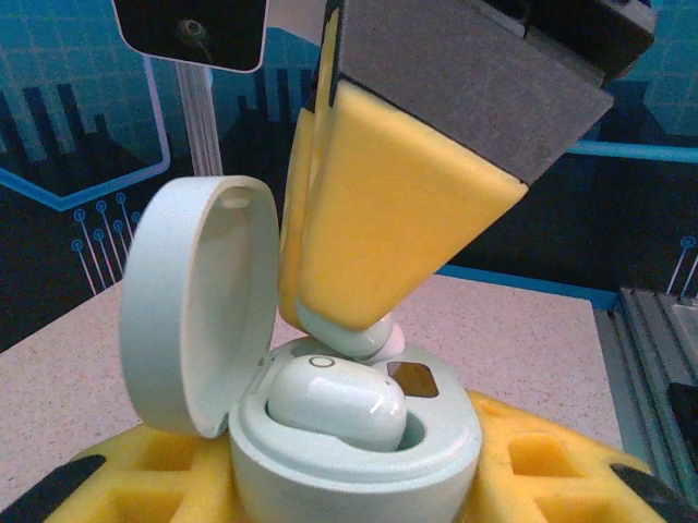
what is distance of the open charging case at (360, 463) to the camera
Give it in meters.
roughly 0.051 m

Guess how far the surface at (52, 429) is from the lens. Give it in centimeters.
roughly 42.3 cm

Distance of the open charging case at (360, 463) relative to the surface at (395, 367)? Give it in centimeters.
roughly 3.0 cm

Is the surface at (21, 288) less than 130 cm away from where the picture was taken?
yes

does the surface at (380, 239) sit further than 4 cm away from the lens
yes

